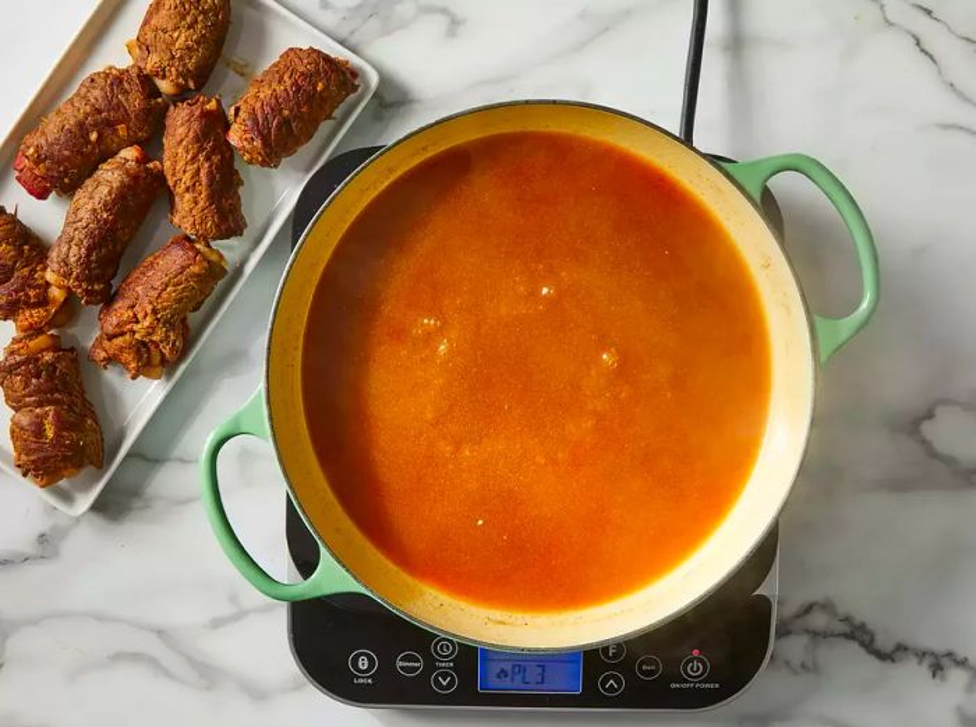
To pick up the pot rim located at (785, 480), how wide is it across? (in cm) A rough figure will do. Approximately 29 cm
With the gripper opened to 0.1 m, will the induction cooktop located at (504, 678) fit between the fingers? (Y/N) N
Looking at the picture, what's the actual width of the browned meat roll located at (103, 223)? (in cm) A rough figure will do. Approximately 4 cm
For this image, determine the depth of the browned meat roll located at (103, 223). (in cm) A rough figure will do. Approximately 92 cm
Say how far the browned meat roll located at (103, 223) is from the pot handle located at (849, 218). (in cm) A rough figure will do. Approximately 43 cm
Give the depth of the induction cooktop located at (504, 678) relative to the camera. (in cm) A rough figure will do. Approximately 90 cm
